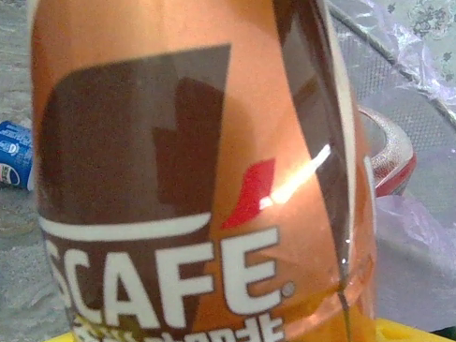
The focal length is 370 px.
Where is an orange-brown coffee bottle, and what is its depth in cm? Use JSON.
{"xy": [202, 163], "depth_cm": 4.6}
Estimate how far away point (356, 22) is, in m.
0.302
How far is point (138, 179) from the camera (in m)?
0.045
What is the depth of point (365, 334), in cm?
6.0
